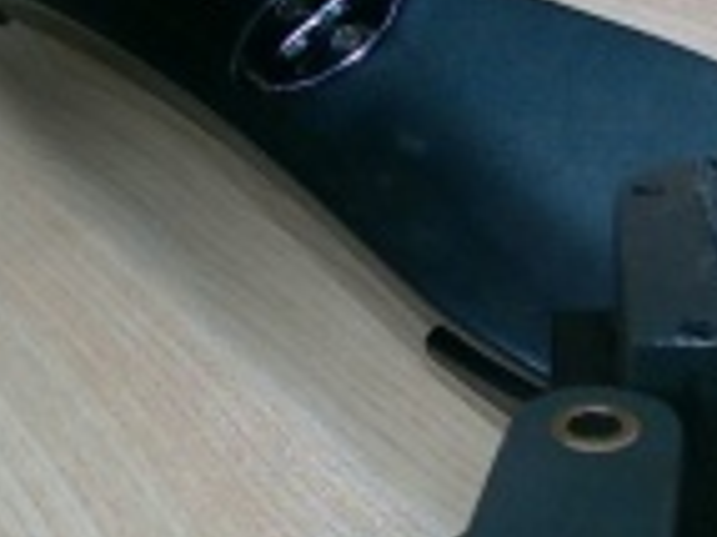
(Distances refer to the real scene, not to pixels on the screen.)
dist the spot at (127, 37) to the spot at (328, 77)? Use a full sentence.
The direct distance between the spot at (127, 37) and the spot at (328, 77) works out to 40 millimeters.
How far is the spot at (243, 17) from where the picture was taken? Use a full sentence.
The spot at (243, 17) sits 167 millimeters from the camera.
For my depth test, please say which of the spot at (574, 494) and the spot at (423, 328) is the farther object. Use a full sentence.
Between the spot at (423, 328) and the spot at (574, 494), the one that lies farther from the camera is the spot at (423, 328).
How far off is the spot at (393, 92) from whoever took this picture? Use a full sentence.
The depth at the spot at (393, 92) is 149 millimeters.
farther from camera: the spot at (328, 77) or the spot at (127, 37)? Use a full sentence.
When the spot at (328, 77) and the spot at (127, 37) are compared by camera distance, the farther is the spot at (127, 37).
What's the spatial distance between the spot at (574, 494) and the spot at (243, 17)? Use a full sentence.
The distance separating the spot at (574, 494) and the spot at (243, 17) is roughly 120 millimeters.
